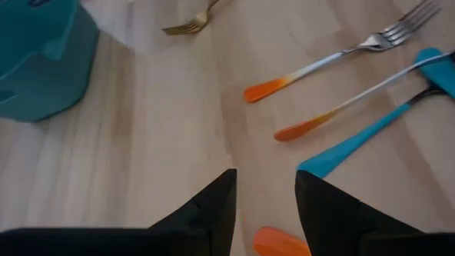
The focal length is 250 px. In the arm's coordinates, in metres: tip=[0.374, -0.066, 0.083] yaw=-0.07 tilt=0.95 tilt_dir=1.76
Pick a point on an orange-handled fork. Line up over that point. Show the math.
Orange-handled fork: pixel (281, 247)
Going straight down, the gripper lands at: (302, 227)
Gap right in the image ~ -0.016 m
Gap up in the image ~ -0.013 m
Image right, in the arm's axes = (cos(yaw), sin(yaw)) = (cos(-0.07), sin(-0.07)) = (0.998, -0.070)
Image up, in the arm's axes = (-sin(yaw), cos(yaw)) = (0.070, 0.998)
Move = gap right * image right + gap up * image up = -0.016 * (0.998, -0.070) + (-0.013) * (0.070, 0.998) = (-0.017, -0.012) m
Target = tip + move = (0.374, -0.066) + (-0.017, -0.012) = (0.357, -0.078) m
Distance to move = sqrt((-0.017)**2 + (-0.012)**2) = 0.021 m
Lined up before moving (within 0.02 m)? 0.021 >= 0.02, so no
